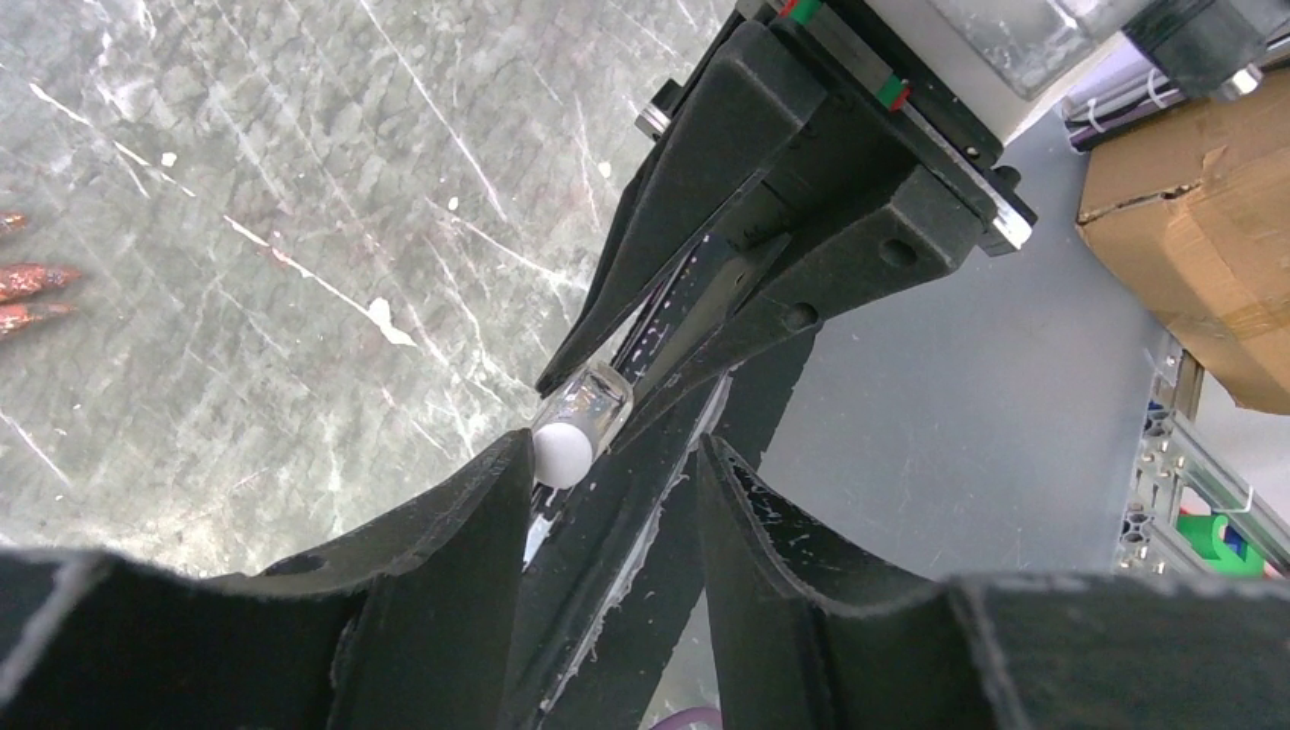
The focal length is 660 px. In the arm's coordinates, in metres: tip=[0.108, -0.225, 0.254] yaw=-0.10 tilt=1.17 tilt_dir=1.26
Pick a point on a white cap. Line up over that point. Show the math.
White cap: at (562, 444)
Spot straight below the gripper: (440, 489)
Offset right in the picture ≈ -0.011 m (measured parallel to the ground, though from here the point appears right of the landing spot)
Offset up in the picture ≈ 0.000 m
Picture right, in the arm's axes = (cos(yaw), sin(yaw)) = (cos(-0.10), sin(-0.10)) = (0.995, -0.100)
Picture up, in the arm's axes = (-sin(yaw), cos(yaw)) = (0.100, 0.995)
Move = offset right × picture right + offset up × picture up = -0.011 × (0.995, -0.100) + 0.000 × (0.100, 0.995) = (-0.011, 0.001) m
Goal = tip + move = (0.108, -0.225) + (-0.011, 0.001) = (0.097, -0.224) m
Distance to move = √((-0.011)² + 0.001²) = 0.011 m
Lined up already (within 0.02 m)? 0.011 < 0.02, so yes
